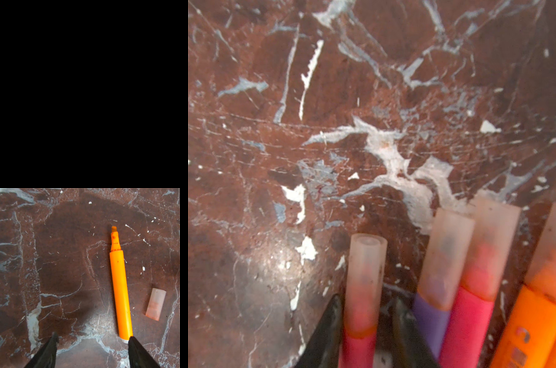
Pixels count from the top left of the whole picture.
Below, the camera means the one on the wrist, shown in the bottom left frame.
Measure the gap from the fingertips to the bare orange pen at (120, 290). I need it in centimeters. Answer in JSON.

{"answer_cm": 5.8}

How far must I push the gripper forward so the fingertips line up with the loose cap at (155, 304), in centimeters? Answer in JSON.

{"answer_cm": 5.2}

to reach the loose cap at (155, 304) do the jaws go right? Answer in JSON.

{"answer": true}

